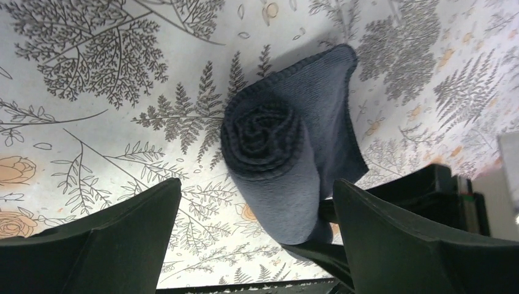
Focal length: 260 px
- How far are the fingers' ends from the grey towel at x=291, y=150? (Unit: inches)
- 1.1 in
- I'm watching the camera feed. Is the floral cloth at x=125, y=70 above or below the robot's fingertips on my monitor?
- above
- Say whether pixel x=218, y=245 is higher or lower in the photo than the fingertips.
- lower
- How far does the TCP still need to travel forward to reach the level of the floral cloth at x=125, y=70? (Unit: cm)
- 3.3 cm
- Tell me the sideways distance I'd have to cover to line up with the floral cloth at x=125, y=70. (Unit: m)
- 0.065 m to the left
